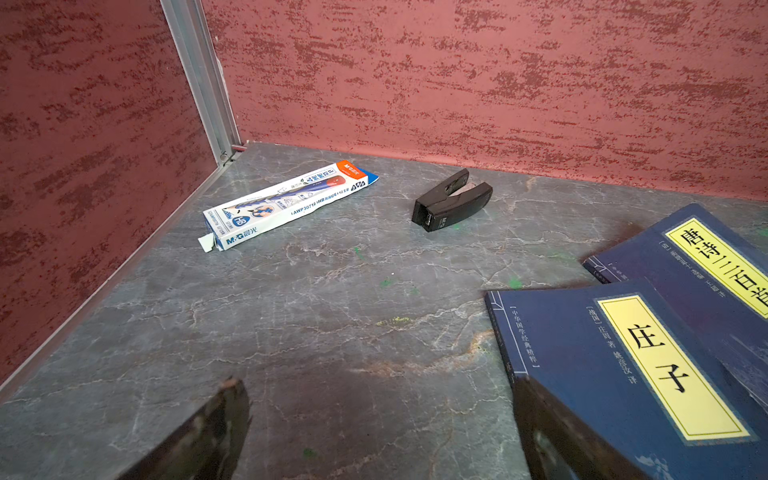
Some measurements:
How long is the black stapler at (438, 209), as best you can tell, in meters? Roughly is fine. Approximately 0.09 meters.
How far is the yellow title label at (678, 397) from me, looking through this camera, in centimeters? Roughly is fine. Approximately 17 centimeters.
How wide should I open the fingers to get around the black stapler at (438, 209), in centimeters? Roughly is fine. Approximately 5 centimeters.
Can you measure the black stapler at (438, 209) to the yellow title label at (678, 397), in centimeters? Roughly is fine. Approximately 22 centimeters.
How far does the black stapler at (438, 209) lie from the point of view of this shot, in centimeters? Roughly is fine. Approximately 29 centimeters.
